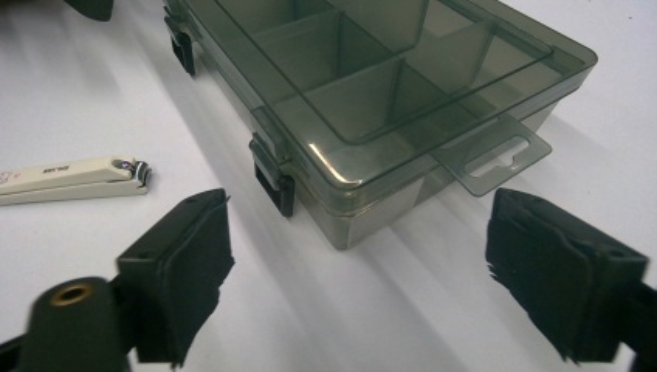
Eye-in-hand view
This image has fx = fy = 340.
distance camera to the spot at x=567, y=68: 139 mm
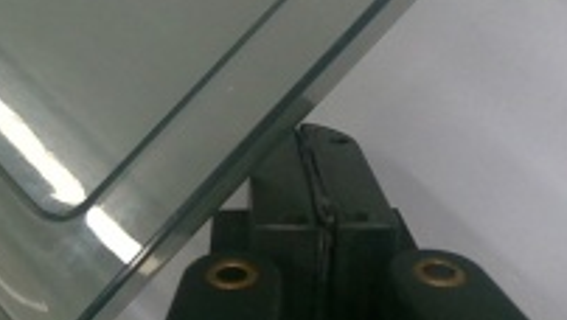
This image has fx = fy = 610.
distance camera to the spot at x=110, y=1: 122 mm
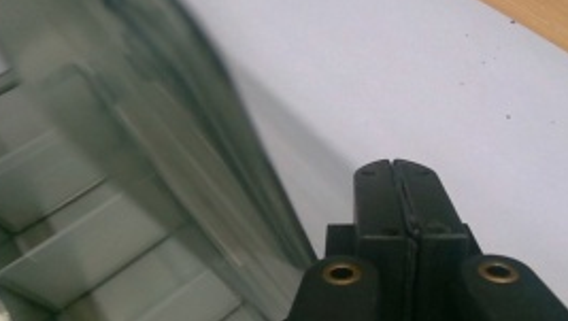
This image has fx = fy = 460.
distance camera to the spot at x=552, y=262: 184 mm
